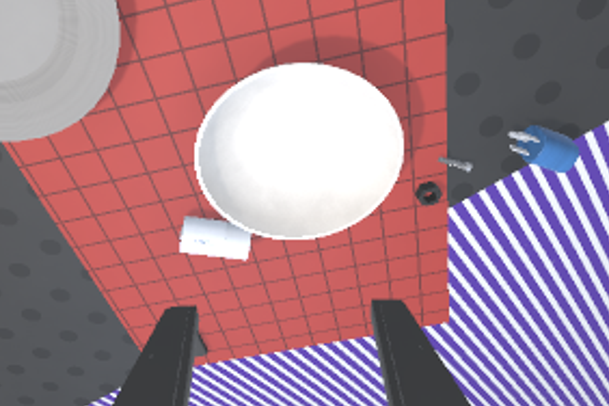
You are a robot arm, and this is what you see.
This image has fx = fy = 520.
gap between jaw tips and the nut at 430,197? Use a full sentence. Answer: The Euclidean distance from the gripper fingertips to the nut at 430,197 is 38.2 centimetres.
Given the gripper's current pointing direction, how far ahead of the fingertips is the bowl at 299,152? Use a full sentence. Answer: In the gripper's forward direction, the gap from the tips to the bowl at 299,152 measures 29.2 centimetres.
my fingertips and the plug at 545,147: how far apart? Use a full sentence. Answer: The separation between the fingertips and the plug at 545,147 measures 36.7 centimetres.
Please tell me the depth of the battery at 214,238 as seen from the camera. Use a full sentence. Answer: The battery at 214,238 has a depth from the camera of 45.8 centimetres.
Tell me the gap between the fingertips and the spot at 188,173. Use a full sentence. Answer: From the end effector fingertips to the spot at 188,173 it is 34.4 centimetres.
